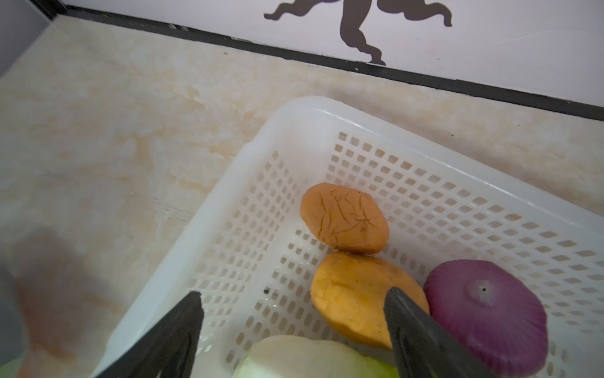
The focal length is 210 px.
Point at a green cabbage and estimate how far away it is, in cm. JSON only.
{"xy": [284, 356], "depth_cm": 14.7}
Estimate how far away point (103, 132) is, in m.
0.302
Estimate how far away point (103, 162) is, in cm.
28.6
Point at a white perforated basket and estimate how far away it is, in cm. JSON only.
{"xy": [246, 254], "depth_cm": 18.6}
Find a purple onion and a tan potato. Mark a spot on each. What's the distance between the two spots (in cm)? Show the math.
Purple onion: pixel (481, 302), depth: about 14.6 cm
Tan potato: pixel (353, 280), depth: about 16.3 cm
Offset across the image: about 8.4 cm
Depth offset = 16.3 - 14.6 = 1.7 cm
Distance = sqrt(offset across the image^2 + depth offset^2) = sqrt(8.4^2 + 1.7^2) = 8.6 cm
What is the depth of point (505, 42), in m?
0.264
